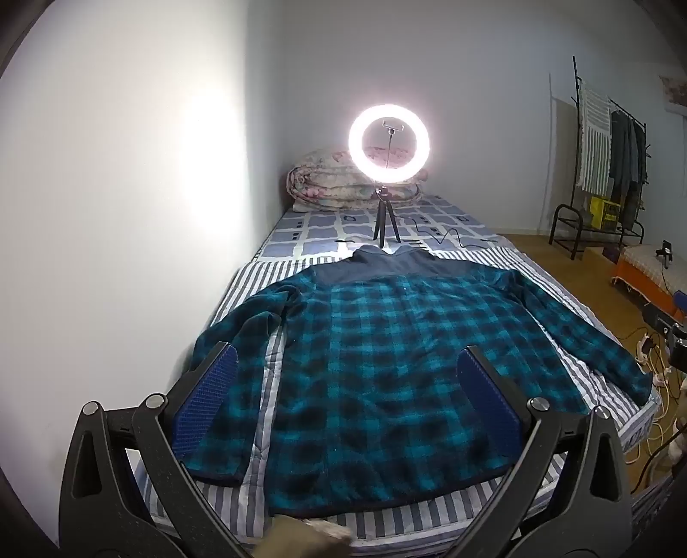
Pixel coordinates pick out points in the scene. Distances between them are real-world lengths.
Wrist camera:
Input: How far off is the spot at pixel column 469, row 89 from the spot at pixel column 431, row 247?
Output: approx 67.9 inches
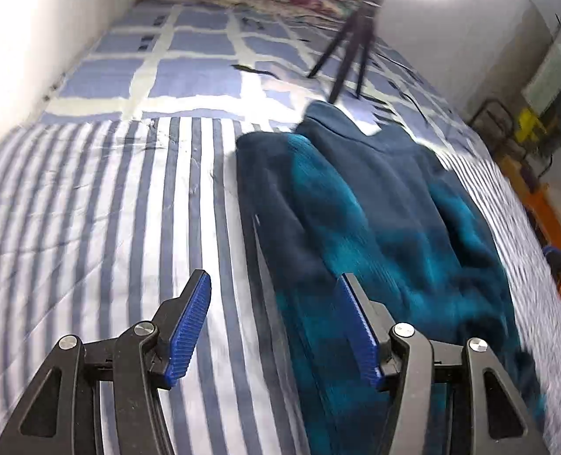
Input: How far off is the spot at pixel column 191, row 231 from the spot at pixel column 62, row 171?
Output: approx 5.3 inches
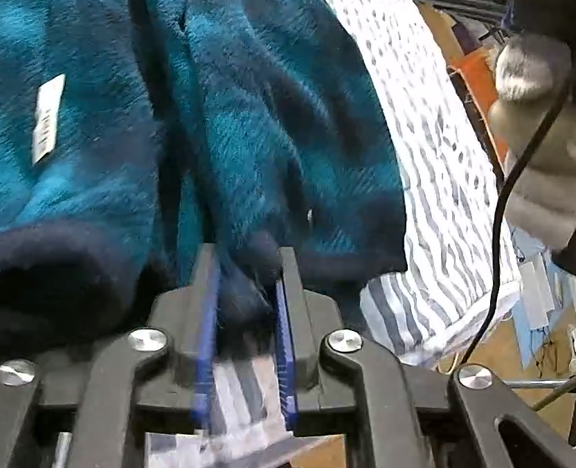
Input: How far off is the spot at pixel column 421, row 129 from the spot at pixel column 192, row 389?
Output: approx 13.9 inches
